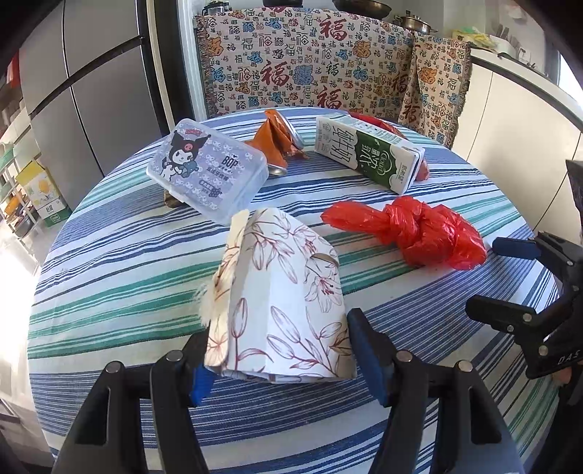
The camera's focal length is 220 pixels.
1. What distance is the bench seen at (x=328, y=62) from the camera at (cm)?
~69.3 cm
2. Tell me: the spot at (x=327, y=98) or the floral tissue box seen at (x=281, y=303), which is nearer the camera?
the floral tissue box seen at (x=281, y=303)
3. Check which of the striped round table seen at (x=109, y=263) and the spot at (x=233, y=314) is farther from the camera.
the striped round table seen at (x=109, y=263)
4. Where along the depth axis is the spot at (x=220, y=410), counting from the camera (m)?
~0.089 m
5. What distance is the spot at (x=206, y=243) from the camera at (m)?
~0.160 m
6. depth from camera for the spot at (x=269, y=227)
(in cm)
~10.7 cm
